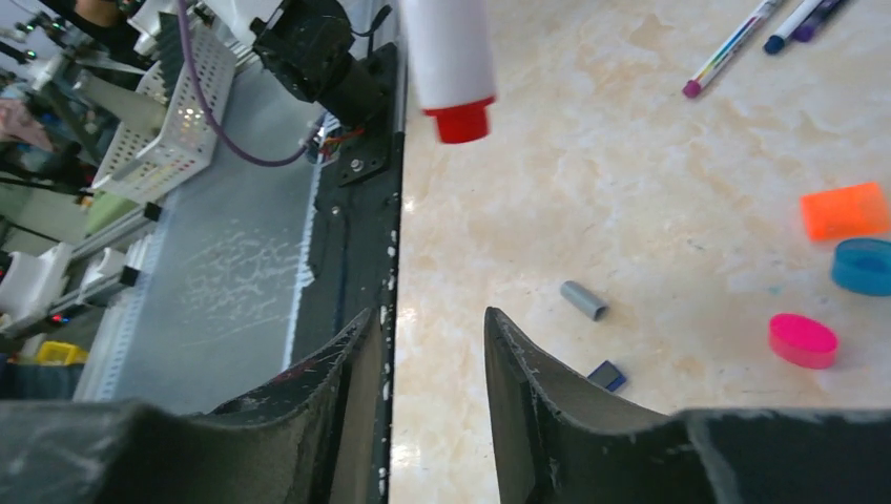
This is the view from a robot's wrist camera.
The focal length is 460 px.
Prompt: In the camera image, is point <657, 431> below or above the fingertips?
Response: below

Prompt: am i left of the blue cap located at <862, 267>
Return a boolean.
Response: true

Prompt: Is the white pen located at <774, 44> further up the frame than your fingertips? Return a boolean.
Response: true

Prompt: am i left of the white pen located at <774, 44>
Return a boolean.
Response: true

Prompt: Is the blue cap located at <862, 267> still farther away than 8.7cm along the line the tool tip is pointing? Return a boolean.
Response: false

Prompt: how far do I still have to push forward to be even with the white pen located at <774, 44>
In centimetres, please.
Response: 20.7cm

